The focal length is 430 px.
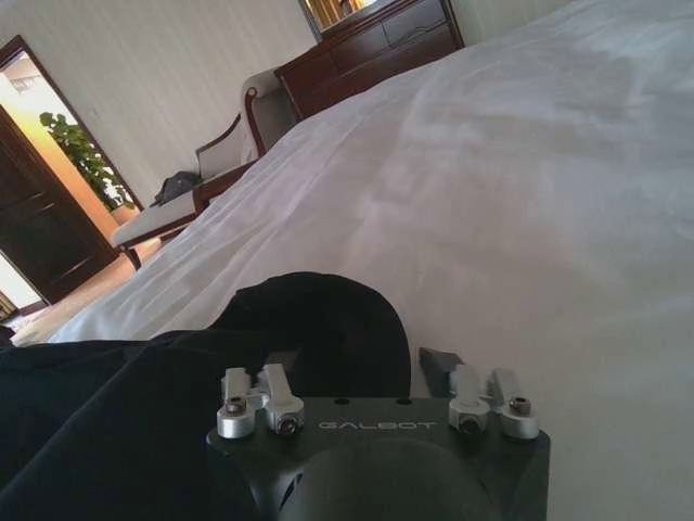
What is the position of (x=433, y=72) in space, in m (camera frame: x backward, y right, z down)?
(-1.018, 0.219, -0.461)

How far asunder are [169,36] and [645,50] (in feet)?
11.971

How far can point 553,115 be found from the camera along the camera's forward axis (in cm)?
40.8

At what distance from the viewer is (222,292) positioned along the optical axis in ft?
1.307

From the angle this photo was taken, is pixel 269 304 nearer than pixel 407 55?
Yes

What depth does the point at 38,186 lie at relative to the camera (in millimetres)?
4210

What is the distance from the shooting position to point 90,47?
3451 mm

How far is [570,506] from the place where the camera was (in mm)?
132

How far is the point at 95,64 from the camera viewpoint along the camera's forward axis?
3.517 metres

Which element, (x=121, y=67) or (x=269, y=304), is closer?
(x=269, y=304)

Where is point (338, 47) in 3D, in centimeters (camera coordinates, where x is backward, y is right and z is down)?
(-264.8, -2.2, -135.6)

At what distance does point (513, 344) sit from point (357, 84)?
280.3 centimetres

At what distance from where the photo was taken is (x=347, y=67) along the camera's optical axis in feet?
8.857

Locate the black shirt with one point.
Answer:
(315, 325)

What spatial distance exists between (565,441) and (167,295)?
0.423m

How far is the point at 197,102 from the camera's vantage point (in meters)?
3.517

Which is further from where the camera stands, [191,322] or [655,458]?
[191,322]

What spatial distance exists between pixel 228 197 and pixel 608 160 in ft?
2.475
